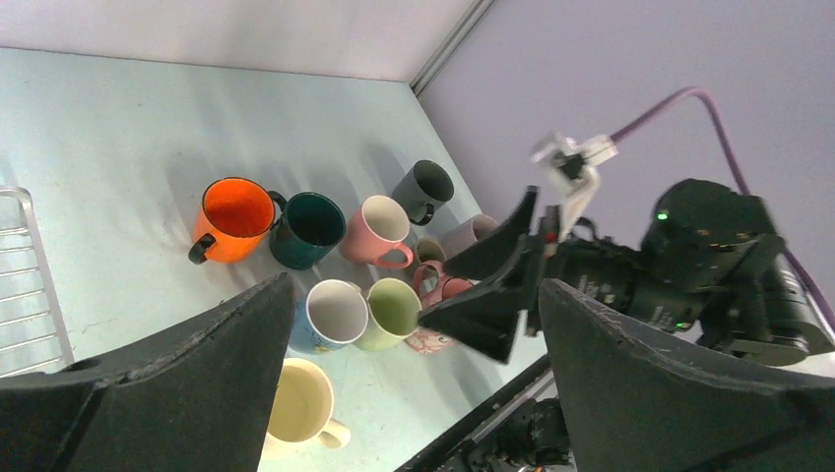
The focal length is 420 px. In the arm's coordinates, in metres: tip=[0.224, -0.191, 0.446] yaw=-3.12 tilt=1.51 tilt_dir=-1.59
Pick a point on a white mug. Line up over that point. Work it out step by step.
White mug: pixel (302, 423)
Going straight down, the gripper lands at: (190, 455)
Gap right in the image ≈ 0.104 m
Gap up in the image ≈ 0.037 m
Image right, in the arm's axes = (cos(yaw), sin(yaw)) = (cos(-3.12), sin(-3.12)) = (-1.000, -0.022)
Image up, in the arm's axes = (-sin(yaw), cos(yaw)) = (0.022, -1.000)
Move = gap right × image right + gap up × image up = 0.104 × (-1.000, -0.022) + 0.037 × (0.022, -1.000) = (-0.103, -0.039) m
Goal = tip + move = (0.224, -0.191) + (-0.103, -0.039) = (0.121, -0.230) m
Length of the move = √((-0.103)² + (-0.039)²) = 0.110 m
Already lined up (within 0.02 m)? 0.110 ≥ 0.02, so no
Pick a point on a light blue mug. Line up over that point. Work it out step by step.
Light blue mug: pixel (332, 312)
Going straight down, the gripper lands at: (190, 455)
Gap right in the image ≈ 0.116 m
Gap up in the image ≈ 0.175 m
Image right, in the arm's axes = (cos(yaw), sin(yaw)) = (cos(-3.12), sin(-3.12)) = (-1.000, -0.022)
Image up, in the arm's axes = (-sin(yaw), cos(yaw)) = (0.022, -1.000)
Move = gap right × image right + gap up × image up = 0.116 × (-1.000, -0.022) + 0.175 × (0.022, -1.000) = (-0.112, -0.178) m
Goal = tip + move = (0.224, -0.191) + (-0.112, -0.178) = (0.112, -0.369) m
Length of the move = √((-0.112)² + (-0.178)²) = 0.210 m
Already lined up (within 0.02 m)? 0.210 ≥ 0.02, so no
